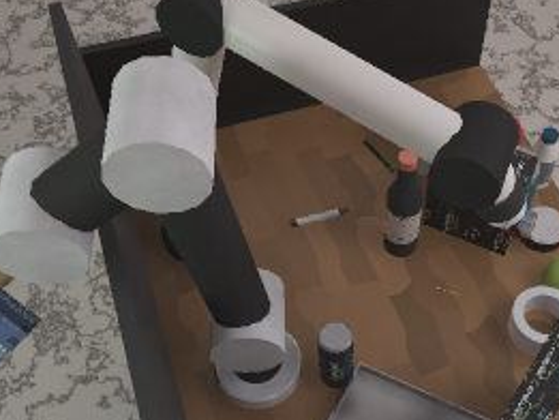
(1) How far into the scene is the bottle at [403, 208], counting from the camera? Answer in a sentence.
Solution: Looking through the camera, the bottle at [403, 208] is about 123.6cm away.
(2) How far into the scene is the surface at [221, 18], counting from the camera? Answer in a sentence.
Solution: Looking through the camera, the surface at [221, 18] is about 91.2cm away.
(3) How far into the scene is the surface at [345, 226], counting from the camera? Answer in a sentence.
Solution: Looking through the camera, the surface at [345, 226] is about 139.6cm away.
